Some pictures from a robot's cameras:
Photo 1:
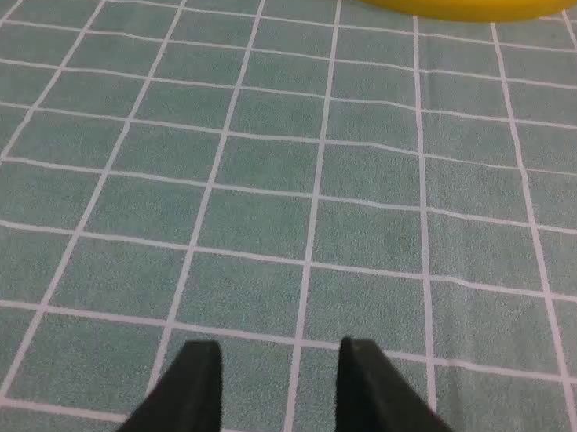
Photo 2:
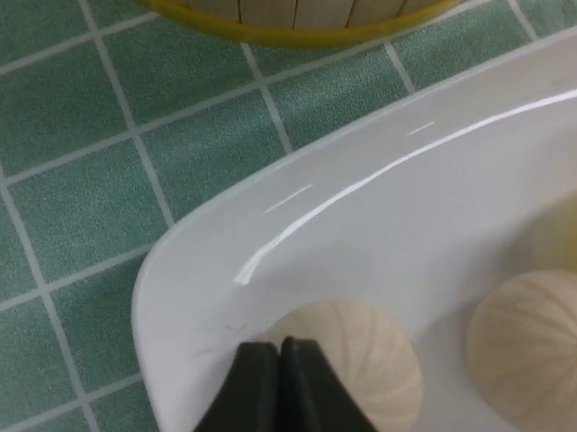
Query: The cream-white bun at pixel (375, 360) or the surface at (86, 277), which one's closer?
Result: The cream-white bun at pixel (375, 360)
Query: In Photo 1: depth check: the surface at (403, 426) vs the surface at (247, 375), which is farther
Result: The surface at (247, 375)
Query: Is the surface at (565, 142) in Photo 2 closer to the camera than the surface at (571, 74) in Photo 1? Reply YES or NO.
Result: YES
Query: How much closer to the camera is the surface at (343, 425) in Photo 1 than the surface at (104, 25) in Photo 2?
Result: 5.7 inches
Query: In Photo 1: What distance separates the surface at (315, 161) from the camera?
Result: About 13.1 inches
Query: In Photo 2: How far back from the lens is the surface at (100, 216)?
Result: About 9.6 inches
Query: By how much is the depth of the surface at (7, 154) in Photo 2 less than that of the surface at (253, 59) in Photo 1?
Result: 5.8 inches
